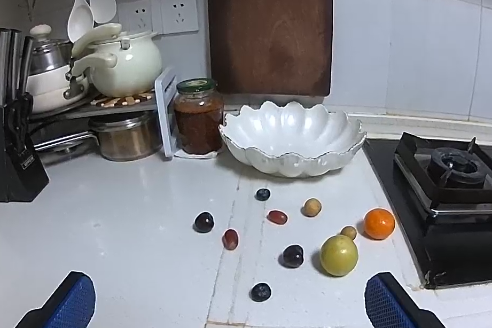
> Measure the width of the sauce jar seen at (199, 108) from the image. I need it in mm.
Around 94 millimeters, I'd say.
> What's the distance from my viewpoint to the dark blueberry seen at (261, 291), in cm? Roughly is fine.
Estimated at 35 centimeters.
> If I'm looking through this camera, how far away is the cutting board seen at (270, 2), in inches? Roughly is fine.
24 inches.
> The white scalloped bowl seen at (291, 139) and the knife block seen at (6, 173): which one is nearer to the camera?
The knife block is nearer the lens.
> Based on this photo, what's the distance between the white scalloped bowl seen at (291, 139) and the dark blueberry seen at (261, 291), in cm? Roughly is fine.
~42 centimeters
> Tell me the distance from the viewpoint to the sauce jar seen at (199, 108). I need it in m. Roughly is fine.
Around 0.62 meters.
